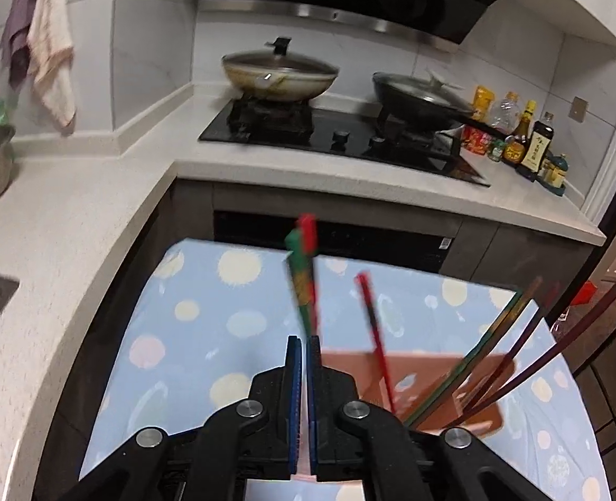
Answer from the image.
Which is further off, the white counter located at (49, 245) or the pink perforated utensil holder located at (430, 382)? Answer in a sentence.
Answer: The more distant is the white counter.
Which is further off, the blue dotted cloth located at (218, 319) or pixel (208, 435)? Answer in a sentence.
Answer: The more distant is the blue dotted cloth located at (218, 319).
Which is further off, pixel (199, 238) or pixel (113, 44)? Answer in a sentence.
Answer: The more distant is pixel (199, 238).
